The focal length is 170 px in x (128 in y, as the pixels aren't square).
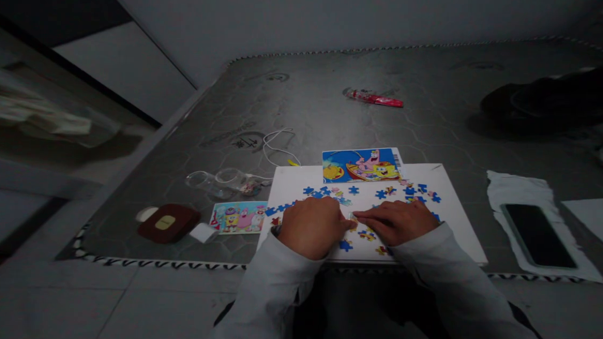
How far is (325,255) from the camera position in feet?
0.536

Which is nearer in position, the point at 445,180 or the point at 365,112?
the point at 445,180

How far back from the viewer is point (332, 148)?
540 millimetres

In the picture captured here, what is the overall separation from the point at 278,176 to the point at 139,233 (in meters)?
0.411

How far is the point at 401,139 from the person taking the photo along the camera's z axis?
513 millimetres

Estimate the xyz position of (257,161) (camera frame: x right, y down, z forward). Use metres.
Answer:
(-0.139, -0.032, 0.571)

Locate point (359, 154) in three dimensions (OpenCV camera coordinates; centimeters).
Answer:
(12.6, -4.4, 34.5)

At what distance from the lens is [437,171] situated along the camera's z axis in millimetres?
288

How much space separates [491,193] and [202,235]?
720 millimetres

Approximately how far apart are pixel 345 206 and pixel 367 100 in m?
0.612

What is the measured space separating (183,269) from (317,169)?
1.408 feet

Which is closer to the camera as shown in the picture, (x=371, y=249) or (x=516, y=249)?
(x=371, y=249)

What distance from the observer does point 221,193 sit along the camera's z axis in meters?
0.502

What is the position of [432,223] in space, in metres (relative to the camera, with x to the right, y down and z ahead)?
(0.173, 0.094, 0.193)

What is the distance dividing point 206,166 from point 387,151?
1.822ft

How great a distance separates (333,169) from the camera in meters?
0.338

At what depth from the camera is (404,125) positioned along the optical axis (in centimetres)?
55.4

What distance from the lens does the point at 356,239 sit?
0.828ft

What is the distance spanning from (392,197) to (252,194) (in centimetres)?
36.0

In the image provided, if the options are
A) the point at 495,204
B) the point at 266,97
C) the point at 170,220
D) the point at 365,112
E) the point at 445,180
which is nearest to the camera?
the point at 445,180

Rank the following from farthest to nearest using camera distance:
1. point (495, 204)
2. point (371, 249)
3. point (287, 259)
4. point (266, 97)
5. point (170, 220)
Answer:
1. point (266, 97)
2. point (170, 220)
3. point (495, 204)
4. point (371, 249)
5. point (287, 259)

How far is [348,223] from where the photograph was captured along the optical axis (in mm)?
244

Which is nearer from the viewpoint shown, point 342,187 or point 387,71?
point 342,187
